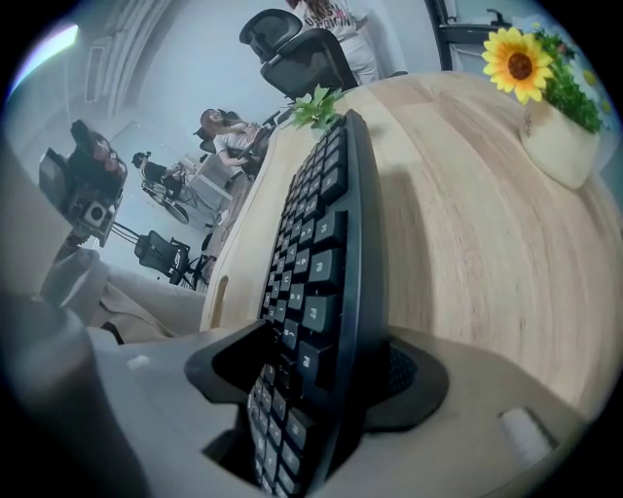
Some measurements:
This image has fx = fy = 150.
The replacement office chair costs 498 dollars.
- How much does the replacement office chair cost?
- 498 dollars
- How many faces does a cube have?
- Six faces
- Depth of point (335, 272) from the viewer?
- 83 millimeters
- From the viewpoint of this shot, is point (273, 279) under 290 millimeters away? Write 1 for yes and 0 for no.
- 1
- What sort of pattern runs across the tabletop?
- The tabletop has a light wood grain pattern running in strips.
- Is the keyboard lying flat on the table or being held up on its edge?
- The keyboard is being held up on its edge by the gripper.
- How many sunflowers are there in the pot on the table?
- There is one sunflower in the pot.
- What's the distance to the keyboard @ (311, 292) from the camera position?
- 97 millimeters
